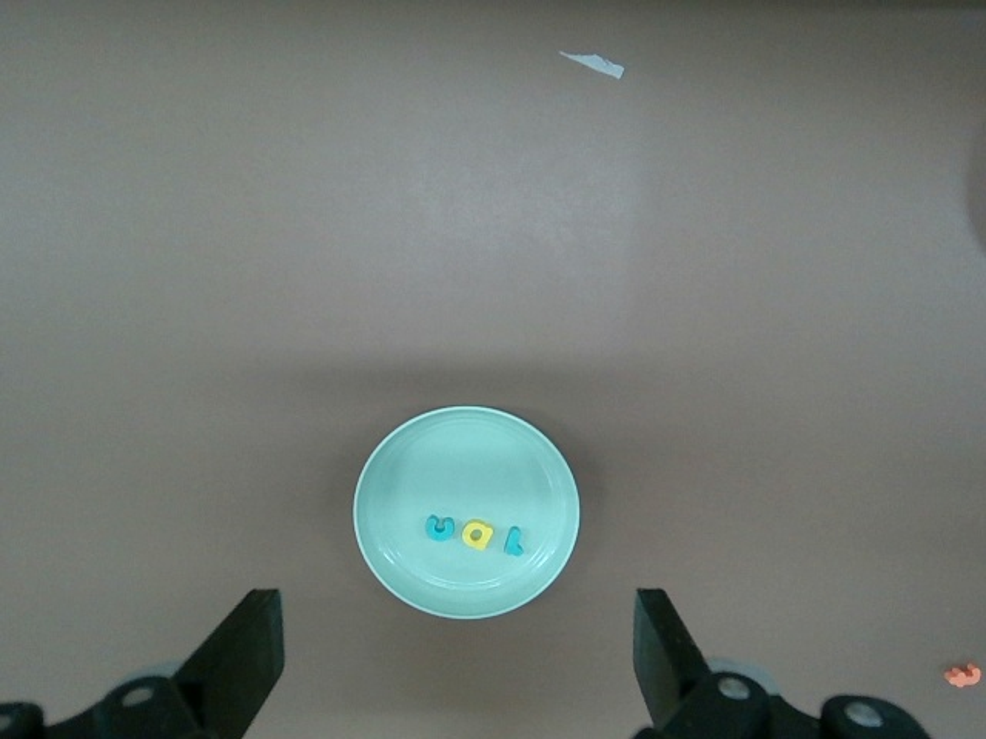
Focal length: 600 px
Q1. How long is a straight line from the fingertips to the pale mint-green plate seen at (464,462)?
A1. 37.3cm.

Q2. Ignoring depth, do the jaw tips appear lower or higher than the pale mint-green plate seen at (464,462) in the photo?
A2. Lower.

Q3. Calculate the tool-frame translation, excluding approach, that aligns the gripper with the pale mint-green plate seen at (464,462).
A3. Left: 2.0cm and down: 4.8cm.

